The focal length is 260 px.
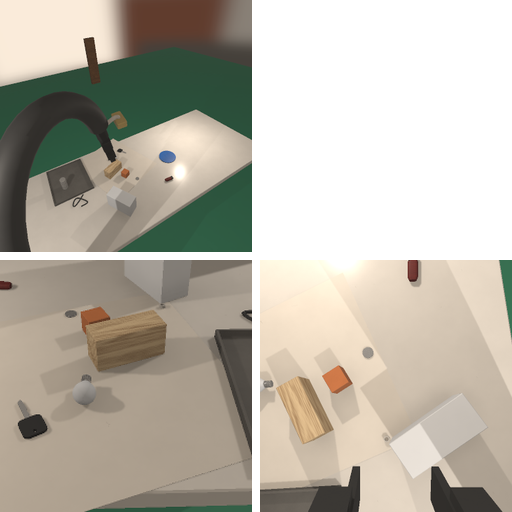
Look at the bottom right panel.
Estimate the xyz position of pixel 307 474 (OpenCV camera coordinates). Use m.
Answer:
(-0.131, 0.149, 0.429)

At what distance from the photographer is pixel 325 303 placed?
1.475 feet

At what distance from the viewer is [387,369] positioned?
43.1cm

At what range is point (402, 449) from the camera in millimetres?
342

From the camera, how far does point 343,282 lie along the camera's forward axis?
450 millimetres

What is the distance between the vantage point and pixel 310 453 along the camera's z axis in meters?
0.431

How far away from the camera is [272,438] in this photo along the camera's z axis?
0.439 meters

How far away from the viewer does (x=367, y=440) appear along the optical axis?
42.5 cm

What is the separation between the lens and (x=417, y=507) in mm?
410

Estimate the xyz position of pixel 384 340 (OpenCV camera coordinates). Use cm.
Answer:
(-0.3, -7.8, 43.6)

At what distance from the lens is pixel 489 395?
0.414 m

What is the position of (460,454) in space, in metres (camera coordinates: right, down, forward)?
(0.118, 0.108, 0.411)
